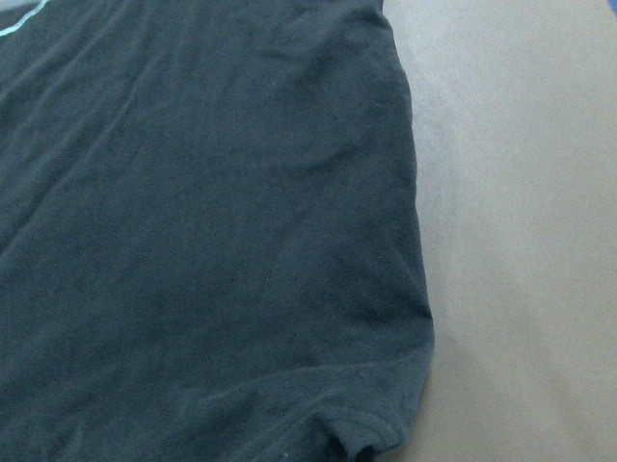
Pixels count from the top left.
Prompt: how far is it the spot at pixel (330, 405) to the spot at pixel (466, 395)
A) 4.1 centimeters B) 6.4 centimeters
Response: B

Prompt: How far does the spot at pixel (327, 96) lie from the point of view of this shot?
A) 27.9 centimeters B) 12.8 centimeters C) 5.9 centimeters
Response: A

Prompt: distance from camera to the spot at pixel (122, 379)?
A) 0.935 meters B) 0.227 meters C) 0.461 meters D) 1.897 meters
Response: B

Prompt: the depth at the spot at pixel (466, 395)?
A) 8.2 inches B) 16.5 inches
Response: A

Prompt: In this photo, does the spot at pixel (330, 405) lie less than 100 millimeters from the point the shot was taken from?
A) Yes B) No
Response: B

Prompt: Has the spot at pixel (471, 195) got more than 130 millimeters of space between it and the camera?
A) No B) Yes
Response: B

